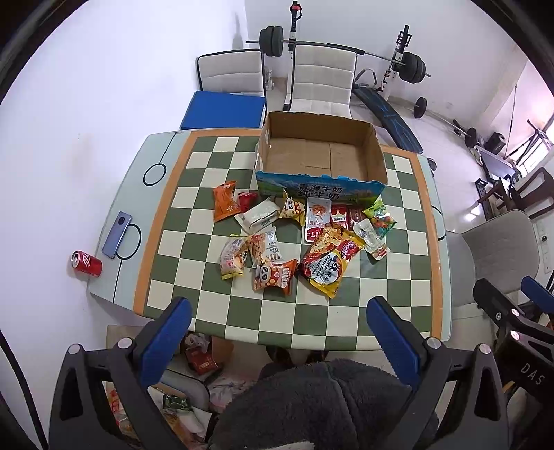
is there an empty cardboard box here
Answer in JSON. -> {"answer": true}
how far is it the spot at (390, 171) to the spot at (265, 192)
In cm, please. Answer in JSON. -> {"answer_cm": 45.3}
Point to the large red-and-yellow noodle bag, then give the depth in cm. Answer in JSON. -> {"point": [327, 265], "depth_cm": 50.3}
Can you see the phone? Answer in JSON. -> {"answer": true}
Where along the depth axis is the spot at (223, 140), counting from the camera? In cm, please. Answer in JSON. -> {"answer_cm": 70.2}
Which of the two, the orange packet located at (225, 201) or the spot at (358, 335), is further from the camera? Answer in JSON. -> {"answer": "orange packet located at (225, 201)"}
